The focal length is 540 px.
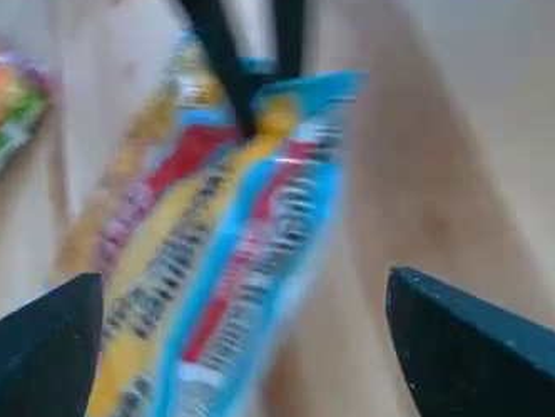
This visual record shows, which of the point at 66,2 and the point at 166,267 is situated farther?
the point at 66,2

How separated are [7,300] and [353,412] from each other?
194 millimetres

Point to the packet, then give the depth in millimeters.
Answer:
(208, 282), 138 millimeters

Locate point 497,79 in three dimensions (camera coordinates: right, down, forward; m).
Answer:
(0.062, -0.037, 0.167)

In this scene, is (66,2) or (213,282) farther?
(66,2)

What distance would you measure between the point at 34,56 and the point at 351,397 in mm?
284

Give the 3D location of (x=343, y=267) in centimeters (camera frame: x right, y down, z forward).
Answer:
(2.0, 1.8, 17.5)

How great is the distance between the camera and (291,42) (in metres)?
0.127

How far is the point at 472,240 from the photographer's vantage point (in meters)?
0.158

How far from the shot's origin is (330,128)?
12.7 cm

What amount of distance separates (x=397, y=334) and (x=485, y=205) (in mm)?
69

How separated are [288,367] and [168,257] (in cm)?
5.6

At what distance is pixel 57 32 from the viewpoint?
0.317m

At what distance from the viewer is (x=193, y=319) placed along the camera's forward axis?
13.8cm

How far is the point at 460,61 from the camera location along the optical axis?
0.573 ft

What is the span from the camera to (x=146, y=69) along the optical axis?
258 millimetres

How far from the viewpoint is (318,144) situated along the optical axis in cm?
12.7

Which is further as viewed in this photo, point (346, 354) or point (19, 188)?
point (19, 188)
